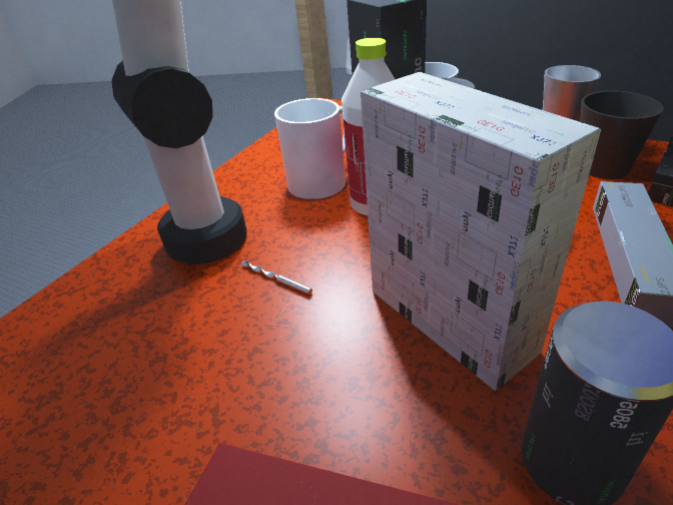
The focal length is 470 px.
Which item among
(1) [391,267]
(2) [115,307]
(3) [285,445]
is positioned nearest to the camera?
(3) [285,445]

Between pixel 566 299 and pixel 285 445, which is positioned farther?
pixel 566 299

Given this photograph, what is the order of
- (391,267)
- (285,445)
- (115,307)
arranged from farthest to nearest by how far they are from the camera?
(115,307)
(391,267)
(285,445)

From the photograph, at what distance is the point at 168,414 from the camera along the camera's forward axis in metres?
0.375

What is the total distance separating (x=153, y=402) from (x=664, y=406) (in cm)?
34.7

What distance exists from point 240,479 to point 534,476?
0.183 meters

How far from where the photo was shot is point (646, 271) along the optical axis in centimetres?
39.5

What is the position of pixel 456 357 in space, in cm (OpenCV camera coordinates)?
(9.8, 8.6, 38.4)

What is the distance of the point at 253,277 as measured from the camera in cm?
49.6

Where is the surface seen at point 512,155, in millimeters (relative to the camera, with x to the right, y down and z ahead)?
(95, -52, 251)

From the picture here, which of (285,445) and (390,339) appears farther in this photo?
(390,339)

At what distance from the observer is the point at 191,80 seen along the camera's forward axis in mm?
423

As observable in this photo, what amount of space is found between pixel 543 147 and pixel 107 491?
353mm

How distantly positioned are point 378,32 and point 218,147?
1830mm

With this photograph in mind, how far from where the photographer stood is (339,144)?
0.585m

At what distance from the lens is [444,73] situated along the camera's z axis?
697 mm

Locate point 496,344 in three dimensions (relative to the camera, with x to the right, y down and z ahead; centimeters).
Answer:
(11.4, 6.6, 33.3)

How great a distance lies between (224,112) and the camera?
2.610 metres

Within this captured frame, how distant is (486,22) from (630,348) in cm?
75.7

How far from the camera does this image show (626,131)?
53.3 cm

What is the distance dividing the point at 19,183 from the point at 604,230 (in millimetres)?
2335

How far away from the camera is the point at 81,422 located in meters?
0.377
